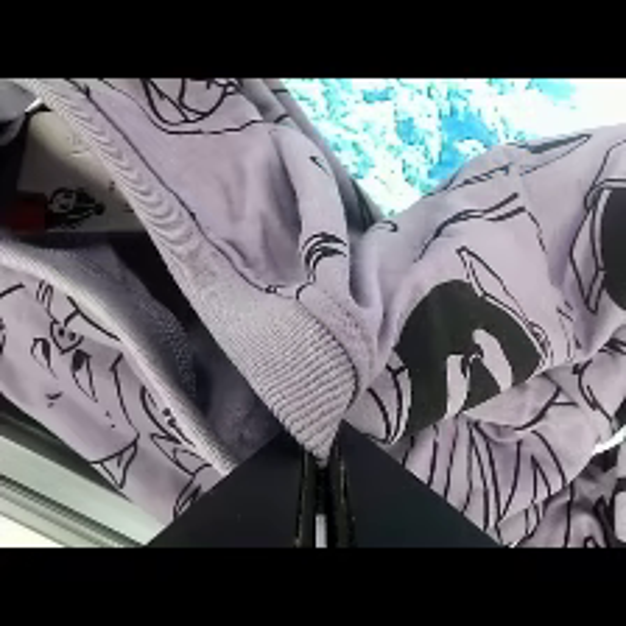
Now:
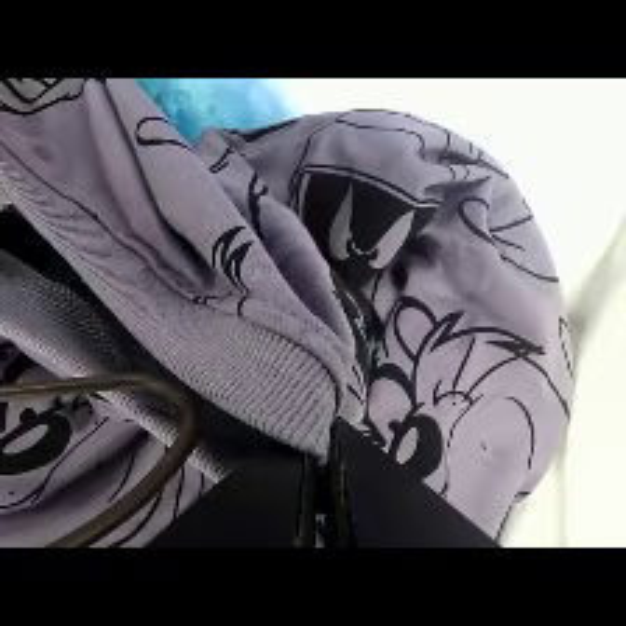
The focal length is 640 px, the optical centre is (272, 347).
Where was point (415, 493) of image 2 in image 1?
on the gripper
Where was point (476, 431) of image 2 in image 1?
out of view
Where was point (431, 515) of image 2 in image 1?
on the gripper
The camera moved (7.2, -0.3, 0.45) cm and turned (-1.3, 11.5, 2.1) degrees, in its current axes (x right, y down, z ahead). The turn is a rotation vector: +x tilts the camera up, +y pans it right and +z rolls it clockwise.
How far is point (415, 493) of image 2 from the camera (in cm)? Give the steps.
Match in image 1: it moves with the camera, so can't triangulate
Depth ≈ 12.3 cm
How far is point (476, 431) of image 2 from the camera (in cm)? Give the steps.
Match in image 1: out of view, so can't triangulate
Depth ≈ 29.2 cm
